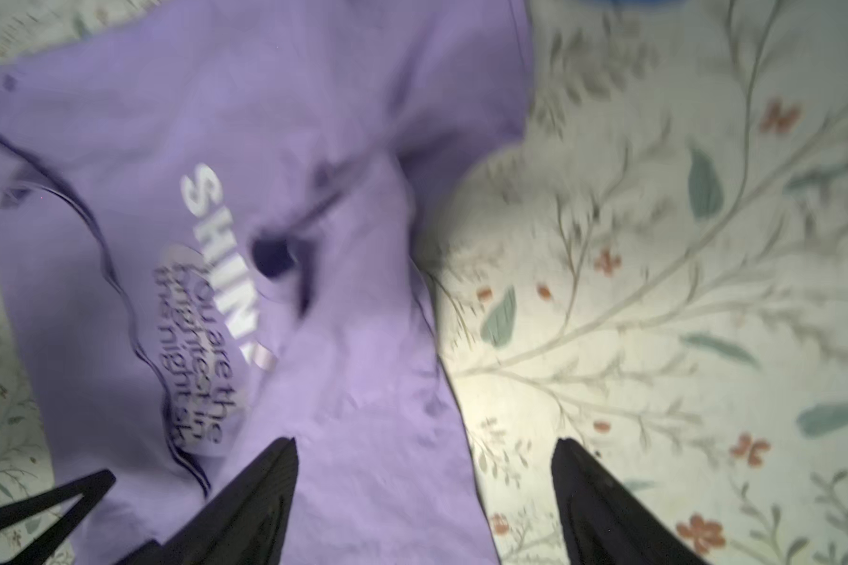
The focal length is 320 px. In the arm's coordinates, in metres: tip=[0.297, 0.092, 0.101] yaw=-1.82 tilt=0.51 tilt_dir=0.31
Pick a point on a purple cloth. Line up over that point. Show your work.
Purple cloth: pixel (288, 120)
Where the gripper would land: (469, 362)
Offset right in the picture ~ -0.113 m
Offset up in the picture ~ 0.137 m
Picture right, in the arm's axes = (cos(yaw), sin(yaw)) = (cos(-1.82), sin(-1.82)) = (-0.247, -0.969)
Picture up, in the arm's axes = (-sin(yaw), cos(yaw)) = (0.969, -0.247)
Move = offset right * picture right + offset up * picture up = -0.113 * (-0.247, -0.969) + 0.137 * (0.969, -0.247) = (0.161, 0.076) m
Goal = tip + move = (0.297, 0.092) + (0.161, 0.076) = (0.458, 0.168) m
Length of the move = sqrt(0.161**2 + 0.076**2) = 0.178 m
Lined up to begin with (within 0.02 m)? 0.178 >= 0.02, so no
